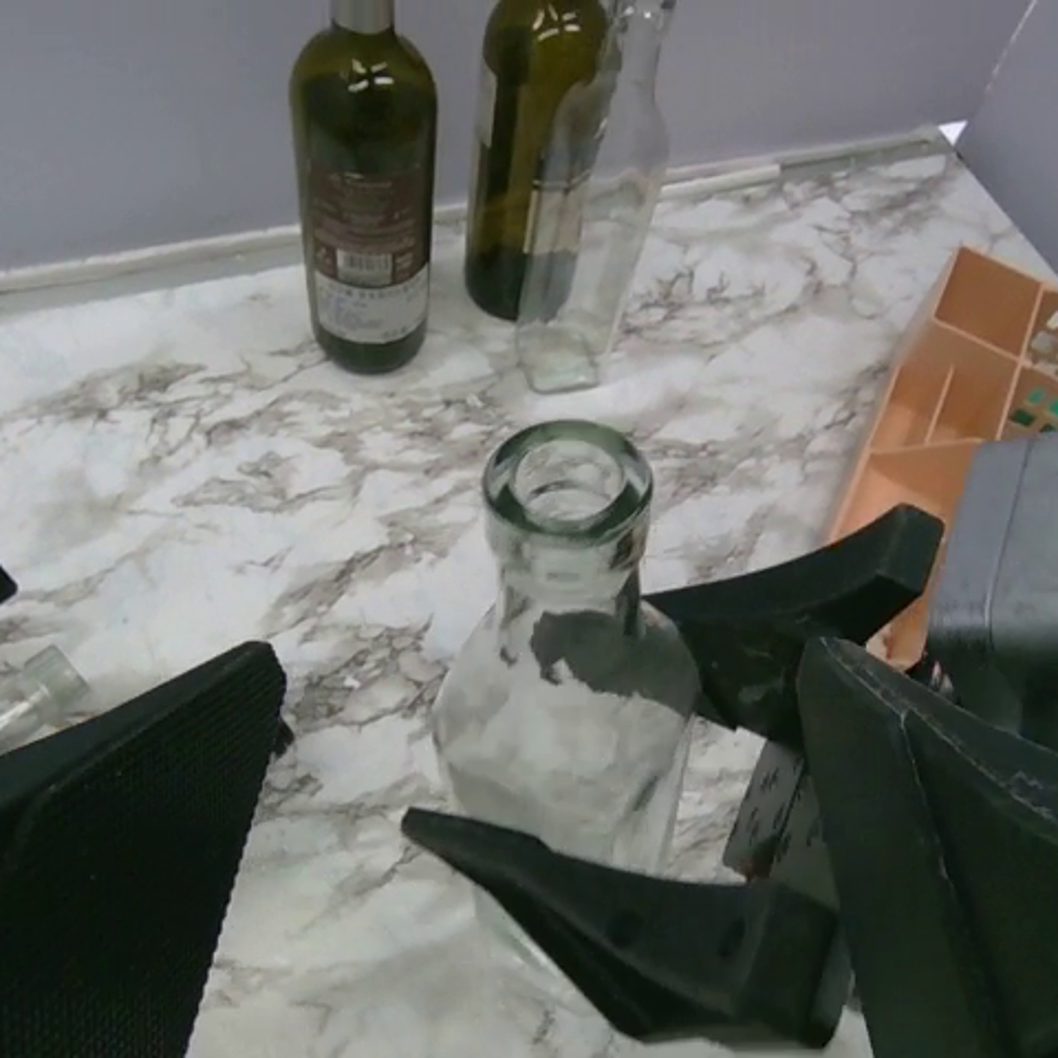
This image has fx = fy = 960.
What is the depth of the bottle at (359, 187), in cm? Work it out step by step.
True size ~ 7.0 cm
Edge pixels: (298, 187), (433, 187)
Size in the image = 433 - 298 = 135 px
Depth = focal length * true size / size in the image = 960 * 7.0 / 135 = 49.8 cm
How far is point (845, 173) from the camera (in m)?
0.809
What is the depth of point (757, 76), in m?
0.736
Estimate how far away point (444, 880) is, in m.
0.470
